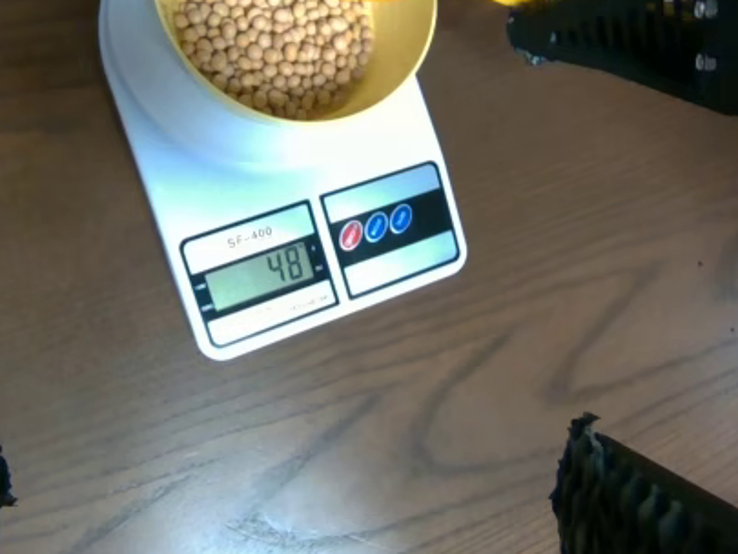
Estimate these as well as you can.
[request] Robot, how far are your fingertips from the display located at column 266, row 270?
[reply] Approximately 0.198 m.
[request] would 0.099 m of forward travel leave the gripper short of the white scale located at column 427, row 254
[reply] Yes.
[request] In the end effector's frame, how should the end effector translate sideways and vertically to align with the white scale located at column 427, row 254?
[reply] Right: 0.075 m; down: 0.064 m.
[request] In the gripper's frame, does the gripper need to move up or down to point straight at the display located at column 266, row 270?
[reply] Down.
